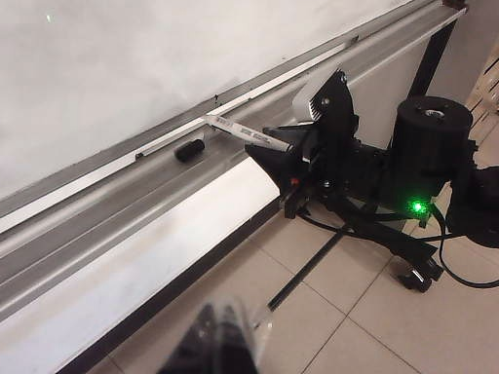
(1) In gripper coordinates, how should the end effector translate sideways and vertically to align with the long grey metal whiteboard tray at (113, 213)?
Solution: The in-plane displacement from the gripper axis to the long grey metal whiteboard tray at (113, 213) amounts to 0.132 metres to the left and 0.187 metres down.
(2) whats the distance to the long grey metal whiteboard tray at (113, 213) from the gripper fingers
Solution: The long grey metal whiteboard tray at (113, 213) is 0.356 metres away.
